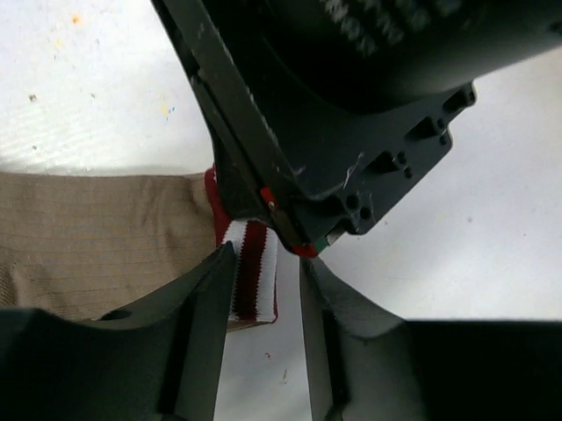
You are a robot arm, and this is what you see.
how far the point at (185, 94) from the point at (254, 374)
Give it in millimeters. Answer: 147
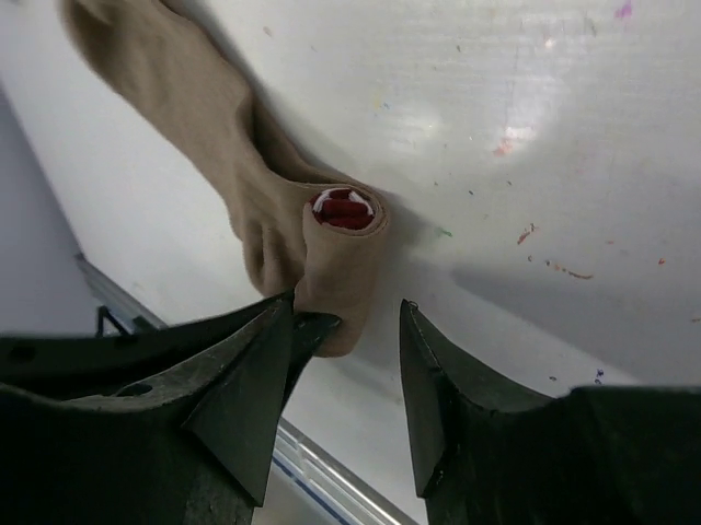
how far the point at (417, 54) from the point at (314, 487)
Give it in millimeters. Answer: 360
